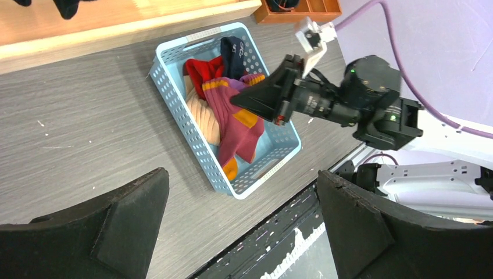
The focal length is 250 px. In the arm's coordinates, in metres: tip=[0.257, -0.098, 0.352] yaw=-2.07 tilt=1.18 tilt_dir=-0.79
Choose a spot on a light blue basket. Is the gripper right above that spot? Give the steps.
Light blue basket: at (197, 46)
Spot straight below the gripper: (130, 186)
Gap right in the picture ≈ 0.083 m
Gap up in the picture ≈ 0.264 m
Picture right, in the arm's axes = (cos(yaw), sin(yaw)) = (cos(-2.07), sin(-2.07)) = (-0.479, -0.878)
Picture up, in the arm's axes = (-sin(yaw), cos(yaw)) = (0.878, -0.479)
Move = gap right × picture right + gap up × picture up = 0.083 × (-0.479, -0.878) + 0.264 × (0.878, -0.479) = (0.192, -0.199) m
Goal = tip + move = (0.257, -0.098) + (0.192, -0.199) = (0.449, -0.297) m
Length of the move = √(0.192² + (-0.199)²) = 0.277 m
Lined up (within 0.02 m)? 0.277 ≥ 0.02, so no
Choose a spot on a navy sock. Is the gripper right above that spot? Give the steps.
Navy sock: at (231, 43)
Spot straight below the gripper: (130, 186)
Gap right in the picture ≈ 0.124 m
Gap up in the picture ≈ 0.253 m
Picture right, in the arm's axes = (cos(yaw), sin(yaw)) = (cos(-2.07), sin(-2.07)) = (-0.479, -0.878)
Picture up, in the arm's axes = (-sin(yaw), cos(yaw)) = (0.878, -0.479)
Move = gap right × picture right + gap up × picture up = 0.124 × (-0.479, -0.878) + 0.253 × (0.878, -0.479) = (0.163, -0.230) m
Goal = tip + move = (0.257, -0.098) + (0.163, -0.230) = (0.420, -0.328) m
Length of the move = √(0.163² + (-0.230)²) = 0.282 m
Lined up (within 0.02 m)? 0.282 ≥ 0.02, so no
